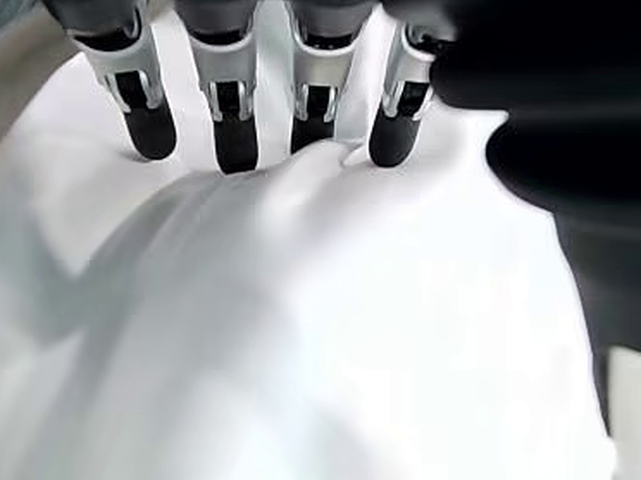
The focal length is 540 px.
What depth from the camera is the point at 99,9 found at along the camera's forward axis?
9.5 cm

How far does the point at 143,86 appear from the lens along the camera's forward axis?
13.8cm

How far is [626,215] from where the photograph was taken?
56 millimetres

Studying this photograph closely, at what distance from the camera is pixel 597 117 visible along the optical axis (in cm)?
5.8

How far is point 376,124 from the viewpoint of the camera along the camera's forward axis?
0.164 m

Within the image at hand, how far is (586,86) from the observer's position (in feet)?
0.182

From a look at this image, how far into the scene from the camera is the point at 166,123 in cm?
15.4

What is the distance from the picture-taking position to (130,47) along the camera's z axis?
0.123 metres
